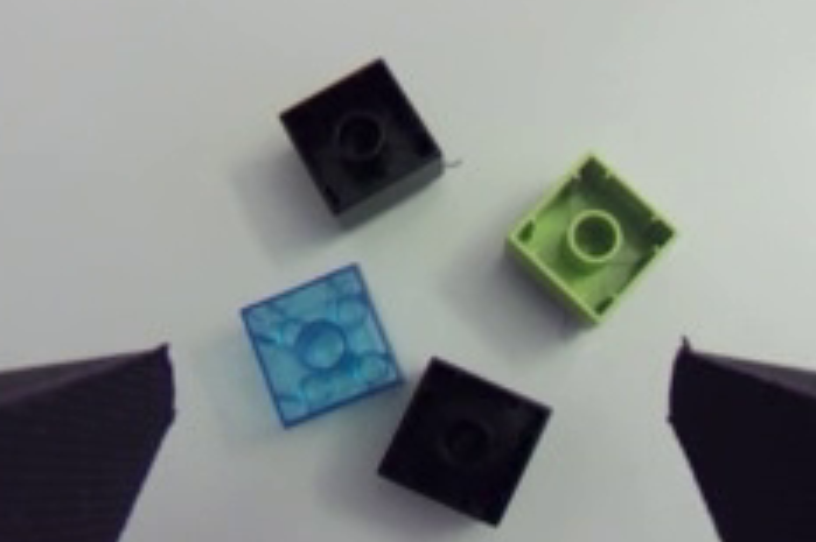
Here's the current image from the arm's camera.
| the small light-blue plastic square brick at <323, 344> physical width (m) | 0.03 |
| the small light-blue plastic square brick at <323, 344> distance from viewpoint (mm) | 188 |
